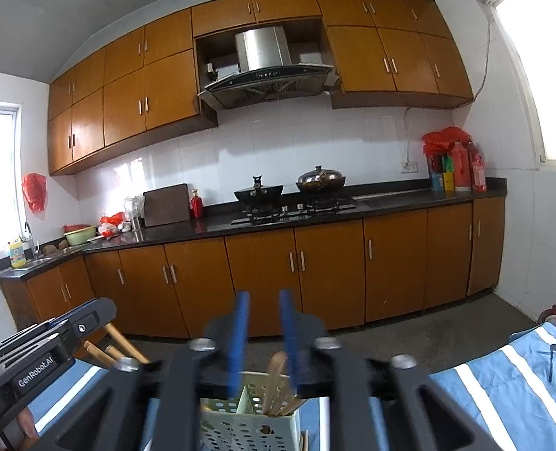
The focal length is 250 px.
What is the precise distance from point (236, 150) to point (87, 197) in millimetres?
1598

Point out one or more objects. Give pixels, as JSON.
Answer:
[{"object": "wooden spoon", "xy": [274, 379]}, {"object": "dark small utensil", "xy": [554, 349]}, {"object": "sink", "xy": [34, 262]}]

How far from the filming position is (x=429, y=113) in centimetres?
167.8

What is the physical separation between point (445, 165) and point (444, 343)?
1.28 m

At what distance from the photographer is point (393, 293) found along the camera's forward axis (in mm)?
1367

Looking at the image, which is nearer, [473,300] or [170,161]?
[473,300]

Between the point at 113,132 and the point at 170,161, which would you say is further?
the point at 170,161

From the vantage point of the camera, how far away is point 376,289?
1.37 metres

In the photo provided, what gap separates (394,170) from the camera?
70.16 inches

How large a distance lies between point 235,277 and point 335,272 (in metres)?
0.56

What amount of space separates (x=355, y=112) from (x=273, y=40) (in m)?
0.81

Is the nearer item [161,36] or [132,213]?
[161,36]

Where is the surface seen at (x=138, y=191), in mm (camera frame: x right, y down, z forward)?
(-1200, -304, 1913)

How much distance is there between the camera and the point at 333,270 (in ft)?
4.44

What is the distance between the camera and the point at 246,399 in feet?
0.80

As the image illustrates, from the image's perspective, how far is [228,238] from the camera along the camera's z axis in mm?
1348

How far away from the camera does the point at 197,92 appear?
1.40 m

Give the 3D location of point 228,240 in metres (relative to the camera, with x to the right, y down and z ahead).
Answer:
(-0.269, 0.079, 1.350)
